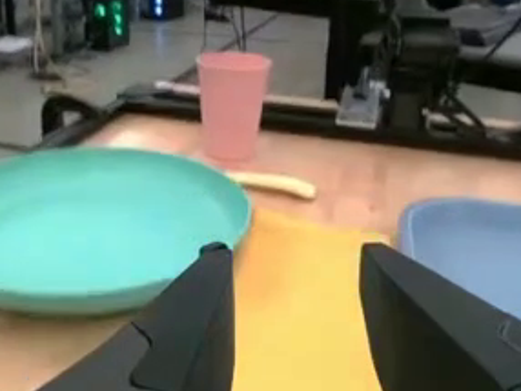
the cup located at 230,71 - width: 6.5 cm
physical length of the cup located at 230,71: 11.8 cm
